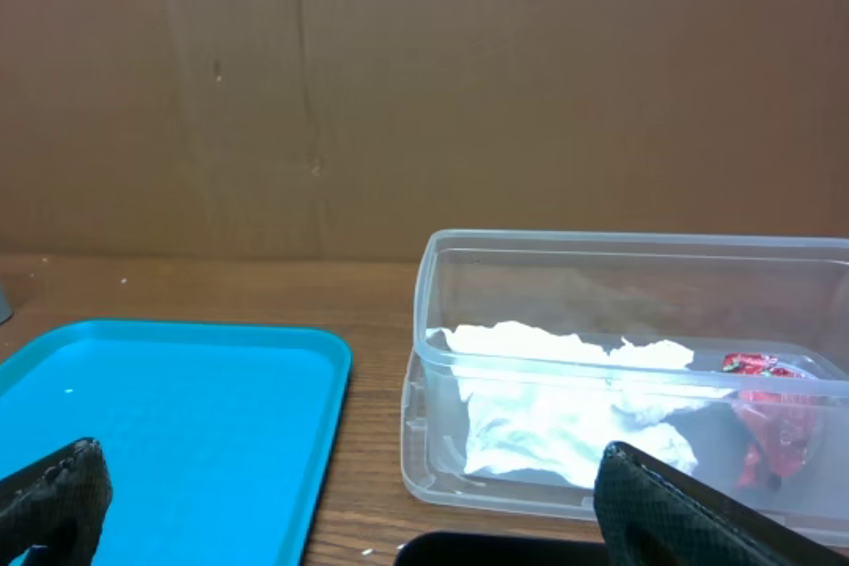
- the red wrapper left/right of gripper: Right.
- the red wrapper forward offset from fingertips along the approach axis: 12.8 cm.
